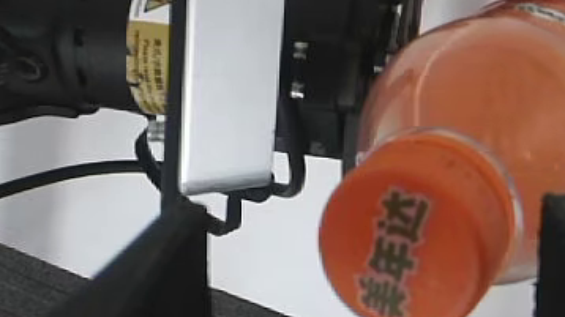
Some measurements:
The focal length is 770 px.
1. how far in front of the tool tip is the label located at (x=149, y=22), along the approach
around 139 millimetres
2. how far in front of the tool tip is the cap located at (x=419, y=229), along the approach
around 8 millimetres
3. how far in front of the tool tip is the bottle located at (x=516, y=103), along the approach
around 47 millimetres
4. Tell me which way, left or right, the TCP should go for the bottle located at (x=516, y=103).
right
